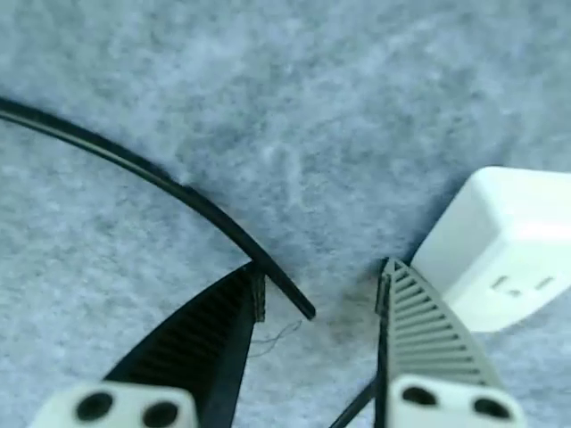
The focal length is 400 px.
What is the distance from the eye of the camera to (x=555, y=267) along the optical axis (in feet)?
0.34

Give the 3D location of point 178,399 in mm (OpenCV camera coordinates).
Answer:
(-19, 34, 75)

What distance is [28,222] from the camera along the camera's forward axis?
12.2 centimetres

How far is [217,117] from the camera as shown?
98 mm

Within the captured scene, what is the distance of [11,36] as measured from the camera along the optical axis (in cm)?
8.7

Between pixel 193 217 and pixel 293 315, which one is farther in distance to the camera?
pixel 293 315

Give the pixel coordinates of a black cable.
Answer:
[179, 191]

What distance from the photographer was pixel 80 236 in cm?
12.5

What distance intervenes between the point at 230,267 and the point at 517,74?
0.10 metres

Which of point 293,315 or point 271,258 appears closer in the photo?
point 271,258

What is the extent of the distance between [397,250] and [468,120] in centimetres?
4.5

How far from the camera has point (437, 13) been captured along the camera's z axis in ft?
0.27

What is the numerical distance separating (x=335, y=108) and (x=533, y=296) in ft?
0.25

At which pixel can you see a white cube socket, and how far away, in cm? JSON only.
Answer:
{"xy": [504, 245], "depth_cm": 9.6}

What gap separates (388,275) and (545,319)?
0.223 ft

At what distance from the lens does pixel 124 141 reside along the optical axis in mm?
103

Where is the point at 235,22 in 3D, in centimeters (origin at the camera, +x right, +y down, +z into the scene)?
(-1.0, -4.0, 8.5)

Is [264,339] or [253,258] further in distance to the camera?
[264,339]

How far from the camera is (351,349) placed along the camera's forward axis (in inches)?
6.29
